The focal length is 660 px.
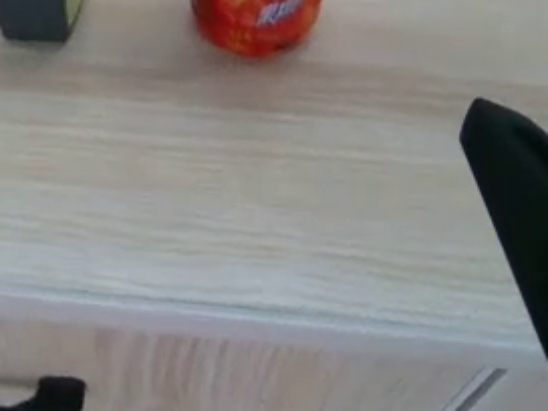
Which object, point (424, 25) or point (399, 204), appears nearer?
point (399, 204)

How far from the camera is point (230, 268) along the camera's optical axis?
0.265 m

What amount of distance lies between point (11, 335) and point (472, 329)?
178 millimetres

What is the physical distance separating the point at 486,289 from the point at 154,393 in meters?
0.149

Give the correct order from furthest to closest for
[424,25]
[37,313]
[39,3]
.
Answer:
1. [424,25]
2. [39,3]
3. [37,313]

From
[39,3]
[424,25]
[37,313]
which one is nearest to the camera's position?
[37,313]

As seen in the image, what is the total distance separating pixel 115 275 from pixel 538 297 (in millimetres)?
180

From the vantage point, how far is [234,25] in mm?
305

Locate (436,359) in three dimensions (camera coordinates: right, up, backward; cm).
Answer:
(5.8, -5.7, -26.7)

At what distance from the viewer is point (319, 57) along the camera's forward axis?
33.7 cm

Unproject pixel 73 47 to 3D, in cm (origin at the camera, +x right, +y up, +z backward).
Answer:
(-10.1, 7.9, -31.8)

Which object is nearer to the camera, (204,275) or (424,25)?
(204,275)

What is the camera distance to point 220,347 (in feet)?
0.875

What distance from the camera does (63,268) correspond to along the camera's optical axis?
25.4 cm

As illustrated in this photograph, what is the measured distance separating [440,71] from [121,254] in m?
0.186

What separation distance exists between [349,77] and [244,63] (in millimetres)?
52

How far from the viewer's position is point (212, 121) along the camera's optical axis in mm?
305

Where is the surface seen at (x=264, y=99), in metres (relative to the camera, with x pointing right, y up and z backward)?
(-0.005, 0.050, -0.316)

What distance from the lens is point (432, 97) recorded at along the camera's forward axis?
33.3 cm

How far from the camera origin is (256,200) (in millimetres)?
285

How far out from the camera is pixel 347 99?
1.062ft

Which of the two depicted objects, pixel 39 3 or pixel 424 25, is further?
pixel 424 25
